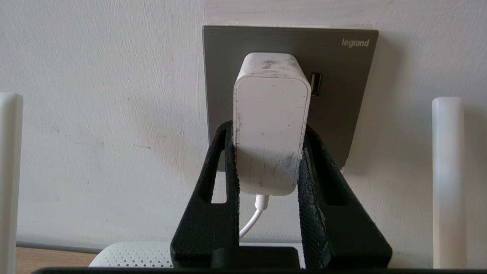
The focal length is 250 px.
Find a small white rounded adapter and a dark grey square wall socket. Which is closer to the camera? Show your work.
Small white rounded adapter: at (271, 121), depth: about 10.5 cm
Dark grey square wall socket: at (342, 95), depth: about 14.2 cm
Comparison: 10.5 < 14.2
Closer: small white rounded adapter
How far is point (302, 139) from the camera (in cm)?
10.8
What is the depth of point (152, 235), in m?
0.226
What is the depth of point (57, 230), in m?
0.239
